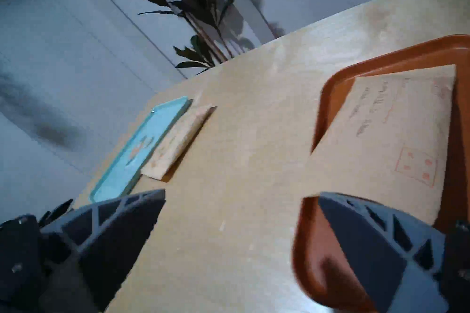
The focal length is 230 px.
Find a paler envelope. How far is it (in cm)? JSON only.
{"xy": [393, 138], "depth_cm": 15.8}
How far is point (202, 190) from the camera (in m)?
0.310
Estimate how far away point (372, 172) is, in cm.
15.1
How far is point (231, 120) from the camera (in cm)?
38.6
